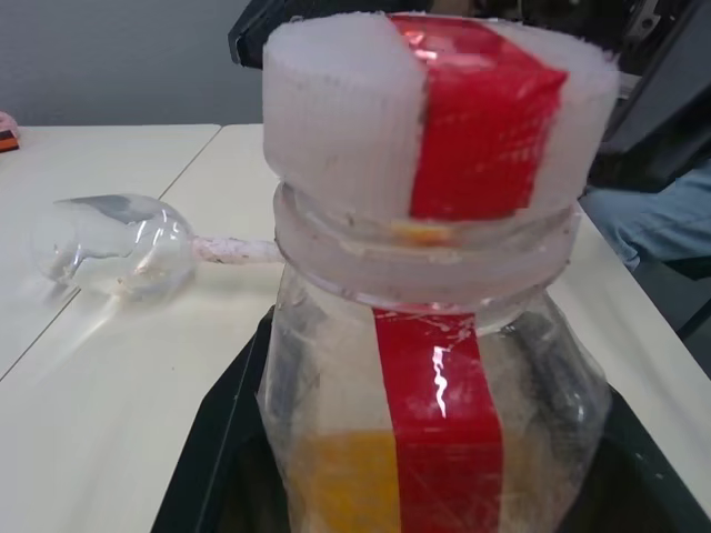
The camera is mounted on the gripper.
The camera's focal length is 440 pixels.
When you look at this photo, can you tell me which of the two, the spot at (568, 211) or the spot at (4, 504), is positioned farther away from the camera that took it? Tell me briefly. the spot at (4, 504)
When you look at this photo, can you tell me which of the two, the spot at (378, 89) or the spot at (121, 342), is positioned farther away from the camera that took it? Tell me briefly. the spot at (121, 342)
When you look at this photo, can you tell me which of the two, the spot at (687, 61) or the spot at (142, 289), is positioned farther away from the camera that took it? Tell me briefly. the spot at (142, 289)
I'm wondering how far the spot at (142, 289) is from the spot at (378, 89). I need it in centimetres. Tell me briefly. Estimated: 27.6 cm.
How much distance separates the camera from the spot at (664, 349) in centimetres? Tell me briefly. About 25.6 cm.
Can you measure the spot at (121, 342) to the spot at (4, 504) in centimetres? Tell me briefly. Best guess: 9.8 cm.
